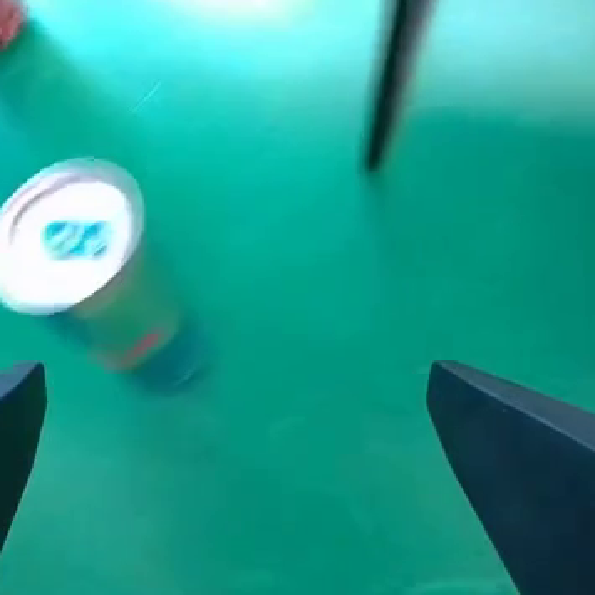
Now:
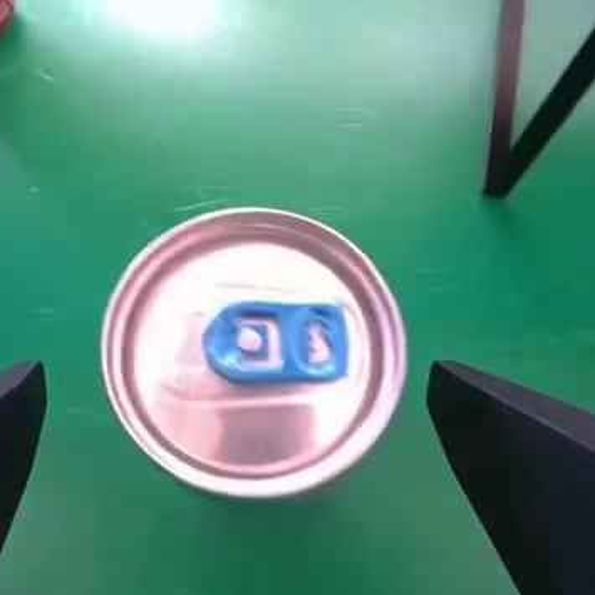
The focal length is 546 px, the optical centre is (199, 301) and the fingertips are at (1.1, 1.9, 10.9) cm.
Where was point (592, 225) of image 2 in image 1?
[446, 192]
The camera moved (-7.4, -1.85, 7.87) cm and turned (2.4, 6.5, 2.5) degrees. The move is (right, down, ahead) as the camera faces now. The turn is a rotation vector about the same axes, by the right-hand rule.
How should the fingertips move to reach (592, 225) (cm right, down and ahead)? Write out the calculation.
Match in image 1: (446, 192)
Lens distortion: small
Corrected for the turn = (446, 192) rotated by (-2.4, -6.5, -2.5) degrees = (369, 211)
Parallax in x = 369 - 592 = -223 px
Pixels from centre = 369 - 199 = 170 px
Depth = (focal length * move right - pixels from centre * move ahead) / parallax = (546 * (-7.4) - 170 * 7.87) / (-223) = (-4040.4 - 1337.9) / (-223) = -5378.3 / (-223) = 24.1 cm
Right of the camera: about 17.6 cm
Down from the camera: about -3.4 cm
Offset = (right, down, depth) - fingertips = (17.6, -3.4, 24.1) - (1.1, 1.9, 10.9) = (16.5, -5.3, 13.2) cm
Would closing now pinch that exact spot? no
